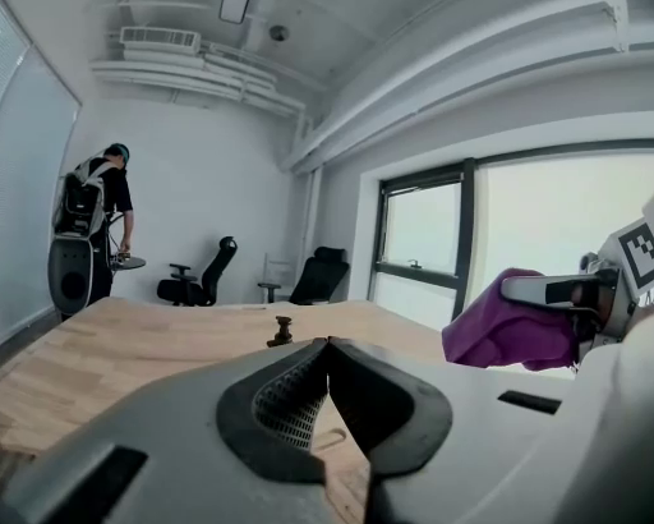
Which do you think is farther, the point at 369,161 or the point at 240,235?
the point at 240,235

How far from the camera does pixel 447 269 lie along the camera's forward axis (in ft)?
4.43

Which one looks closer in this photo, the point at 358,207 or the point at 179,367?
the point at 179,367

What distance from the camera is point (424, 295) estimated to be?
4.894 ft

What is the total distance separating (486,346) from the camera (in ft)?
0.54

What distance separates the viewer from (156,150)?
153.8 cm

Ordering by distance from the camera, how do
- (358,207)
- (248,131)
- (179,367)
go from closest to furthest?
(179,367), (358,207), (248,131)

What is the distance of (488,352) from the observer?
162mm

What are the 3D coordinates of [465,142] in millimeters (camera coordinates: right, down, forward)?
(861, -712, 910)

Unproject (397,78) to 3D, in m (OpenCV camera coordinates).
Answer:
(0.390, -0.966, 0.738)

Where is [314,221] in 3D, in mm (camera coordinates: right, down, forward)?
(-141, -473, 2230)

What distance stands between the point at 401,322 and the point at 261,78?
8.915ft

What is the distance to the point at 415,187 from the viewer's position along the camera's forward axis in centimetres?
152.6

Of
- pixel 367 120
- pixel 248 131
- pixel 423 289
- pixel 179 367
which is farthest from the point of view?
pixel 248 131

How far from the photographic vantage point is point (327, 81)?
6.331ft

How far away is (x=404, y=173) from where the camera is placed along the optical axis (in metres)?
1.59

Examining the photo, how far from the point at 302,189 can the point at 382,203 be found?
1213 mm

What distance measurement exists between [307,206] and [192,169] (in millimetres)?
1449

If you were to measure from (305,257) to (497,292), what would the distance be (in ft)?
6.95

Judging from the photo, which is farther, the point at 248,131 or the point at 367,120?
the point at 248,131

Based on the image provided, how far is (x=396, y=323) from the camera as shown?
2.760ft

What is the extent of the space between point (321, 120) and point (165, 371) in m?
2.77

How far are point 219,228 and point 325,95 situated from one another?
2219 millimetres
